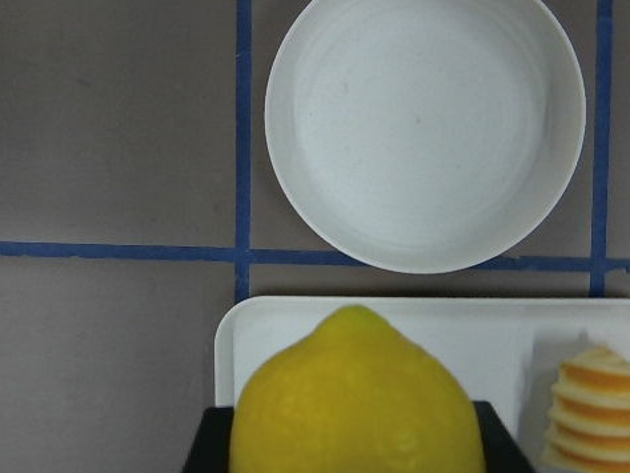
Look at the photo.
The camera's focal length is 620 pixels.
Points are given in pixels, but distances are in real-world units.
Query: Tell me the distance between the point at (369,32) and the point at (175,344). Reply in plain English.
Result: The real-world distance between the point at (369,32) and the point at (175,344) is approximately 0.248 m.
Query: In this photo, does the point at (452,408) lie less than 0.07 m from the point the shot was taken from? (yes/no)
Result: No.
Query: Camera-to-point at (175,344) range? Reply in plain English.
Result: The distance from the camera to the point at (175,344) comes out to 0.430 m.
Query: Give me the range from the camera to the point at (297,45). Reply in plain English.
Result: The distance from the camera to the point at (297,45) is 0.386 m.
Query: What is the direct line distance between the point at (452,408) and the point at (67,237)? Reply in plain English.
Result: The vector from the point at (452,408) to the point at (67,237) has a length of 0.352 m.
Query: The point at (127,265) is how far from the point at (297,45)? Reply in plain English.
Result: The point at (297,45) and the point at (127,265) sit about 0.187 m from each other.
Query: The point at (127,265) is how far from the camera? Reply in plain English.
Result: The point at (127,265) lies at roughly 0.425 m from the camera.
